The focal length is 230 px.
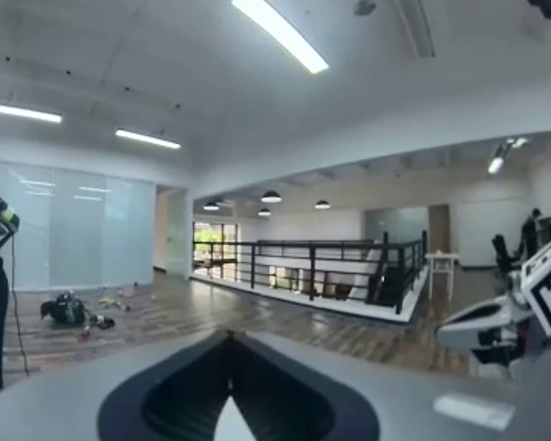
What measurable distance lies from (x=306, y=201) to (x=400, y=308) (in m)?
3.48

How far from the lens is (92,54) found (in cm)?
213.4

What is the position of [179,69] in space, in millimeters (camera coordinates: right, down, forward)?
(-1330, -2267, 2887)

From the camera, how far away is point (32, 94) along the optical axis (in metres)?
2.21

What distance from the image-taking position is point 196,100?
3.71m

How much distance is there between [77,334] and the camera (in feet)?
5.42

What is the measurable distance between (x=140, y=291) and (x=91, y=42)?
13.064 ft

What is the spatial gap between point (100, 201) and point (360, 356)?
184.00 inches

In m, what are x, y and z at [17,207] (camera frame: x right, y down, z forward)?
(-4.201, -0.257, 2.399)

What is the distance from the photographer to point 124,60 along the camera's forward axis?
2.44m

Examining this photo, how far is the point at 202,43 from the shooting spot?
247.5 centimetres

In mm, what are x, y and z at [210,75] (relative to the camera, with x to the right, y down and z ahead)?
(-925, -2247, 3137)

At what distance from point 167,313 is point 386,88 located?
415.2 centimetres

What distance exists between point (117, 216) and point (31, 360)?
3.30 meters

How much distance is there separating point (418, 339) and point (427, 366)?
1.828 ft

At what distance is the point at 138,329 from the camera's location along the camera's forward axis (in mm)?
2047

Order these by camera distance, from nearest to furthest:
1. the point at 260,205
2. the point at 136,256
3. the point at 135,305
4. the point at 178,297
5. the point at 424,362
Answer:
the point at 424,362 → the point at 135,305 → the point at 178,297 → the point at 136,256 → the point at 260,205

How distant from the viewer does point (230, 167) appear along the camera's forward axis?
14.976 feet

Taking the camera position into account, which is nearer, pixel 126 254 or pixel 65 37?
pixel 65 37

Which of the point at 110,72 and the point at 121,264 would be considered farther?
the point at 121,264

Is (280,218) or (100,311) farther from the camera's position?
(280,218)

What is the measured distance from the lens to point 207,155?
5.04 meters

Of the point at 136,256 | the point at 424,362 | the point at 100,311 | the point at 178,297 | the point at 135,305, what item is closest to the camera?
the point at 424,362
